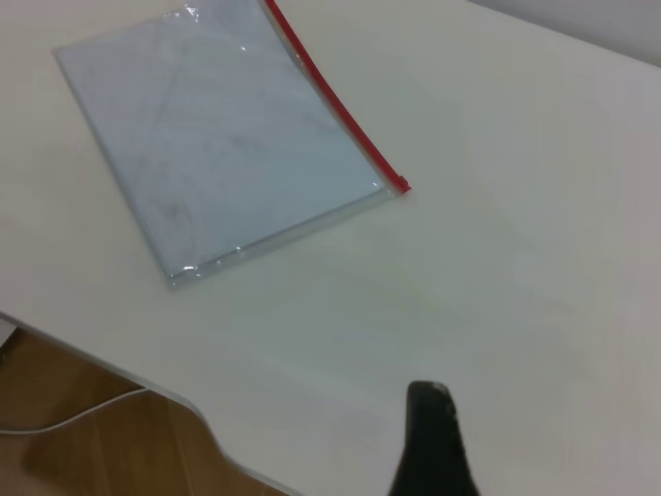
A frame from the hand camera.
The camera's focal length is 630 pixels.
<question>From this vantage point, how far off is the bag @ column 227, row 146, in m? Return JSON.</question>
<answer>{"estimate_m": 0.603}</answer>
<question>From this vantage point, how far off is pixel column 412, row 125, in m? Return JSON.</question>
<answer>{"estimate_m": 0.637}</answer>
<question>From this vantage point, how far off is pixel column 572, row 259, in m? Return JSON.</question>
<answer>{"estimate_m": 0.566}</answer>
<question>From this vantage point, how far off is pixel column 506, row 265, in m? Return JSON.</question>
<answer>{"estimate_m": 0.558}</answer>
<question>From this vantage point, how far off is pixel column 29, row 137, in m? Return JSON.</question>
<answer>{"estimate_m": 0.591}</answer>
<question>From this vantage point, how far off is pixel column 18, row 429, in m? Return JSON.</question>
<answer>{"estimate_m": 1.255}</answer>
